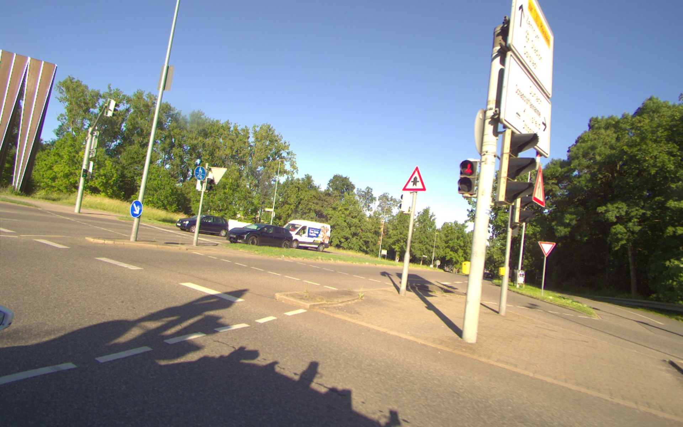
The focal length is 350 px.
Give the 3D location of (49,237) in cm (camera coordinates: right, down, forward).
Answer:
(-888, 42, 1063)

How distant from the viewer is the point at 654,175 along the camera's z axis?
18.8 m

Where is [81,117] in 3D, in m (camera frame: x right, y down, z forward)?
(-56.54, -22.07, 76.00)

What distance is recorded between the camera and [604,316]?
14426 millimetres

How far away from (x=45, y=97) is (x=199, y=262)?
33582 mm

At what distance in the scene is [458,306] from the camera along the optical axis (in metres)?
9.78

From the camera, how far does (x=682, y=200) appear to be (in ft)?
64.3

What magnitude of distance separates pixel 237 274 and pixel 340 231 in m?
65.3

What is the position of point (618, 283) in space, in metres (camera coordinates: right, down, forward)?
(22.03, 4.61, 28.05)

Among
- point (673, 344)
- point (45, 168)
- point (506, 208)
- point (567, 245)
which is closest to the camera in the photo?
point (506, 208)

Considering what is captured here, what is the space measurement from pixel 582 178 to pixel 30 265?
2799 cm

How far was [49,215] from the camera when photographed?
18.9 meters

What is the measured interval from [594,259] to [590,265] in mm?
3712

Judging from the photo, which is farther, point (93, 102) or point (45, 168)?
point (93, 102)

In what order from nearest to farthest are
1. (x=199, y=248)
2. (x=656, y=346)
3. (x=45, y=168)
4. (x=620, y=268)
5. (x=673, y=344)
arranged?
1. (x=656, y=346)
2. (x=673, y=344)
3. (x=199, y=248)
4. (x=620, y=268)
5. (x=45, y=168)

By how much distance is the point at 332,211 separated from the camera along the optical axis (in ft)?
262

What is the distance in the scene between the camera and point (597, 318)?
44.9 feet

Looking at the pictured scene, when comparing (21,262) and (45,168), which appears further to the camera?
(45,168)

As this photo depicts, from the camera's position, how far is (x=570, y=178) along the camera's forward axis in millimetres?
27230

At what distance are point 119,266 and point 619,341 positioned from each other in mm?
11361

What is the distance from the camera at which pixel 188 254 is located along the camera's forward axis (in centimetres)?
1195

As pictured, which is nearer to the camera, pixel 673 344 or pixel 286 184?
pixel 673 344

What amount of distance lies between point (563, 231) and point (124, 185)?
77.0 m
